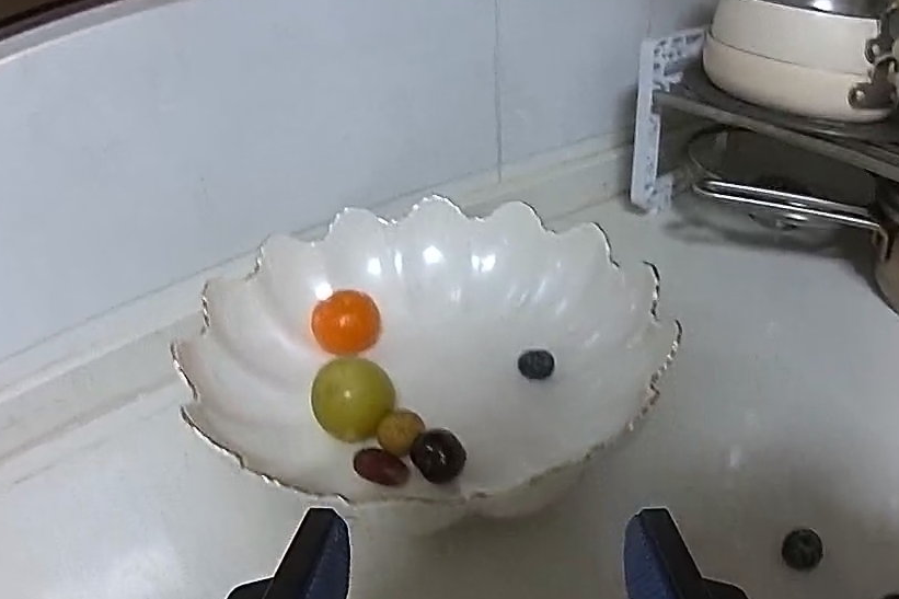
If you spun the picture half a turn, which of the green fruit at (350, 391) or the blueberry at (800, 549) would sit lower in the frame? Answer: the green fruit
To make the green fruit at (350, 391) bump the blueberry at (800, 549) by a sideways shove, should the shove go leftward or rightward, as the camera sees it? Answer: rightward
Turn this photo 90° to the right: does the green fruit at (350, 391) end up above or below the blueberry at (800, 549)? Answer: above
